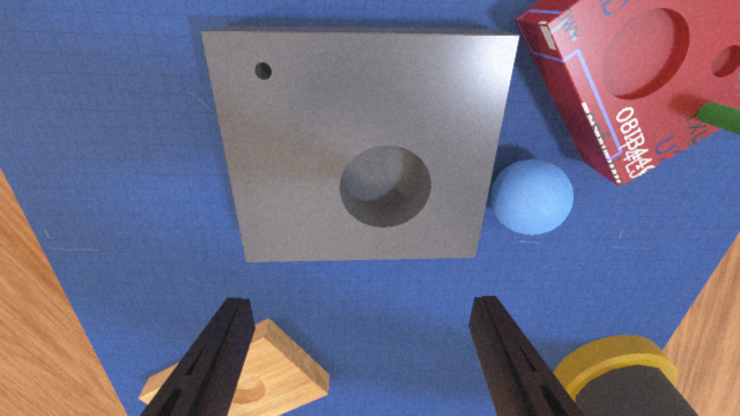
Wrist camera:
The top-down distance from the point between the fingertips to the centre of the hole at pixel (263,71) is 6.3 centimeters.
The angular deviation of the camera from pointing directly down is 30°.
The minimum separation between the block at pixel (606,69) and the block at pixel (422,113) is 0.9 centimeters.
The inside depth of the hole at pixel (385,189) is 2.4 centimeters.
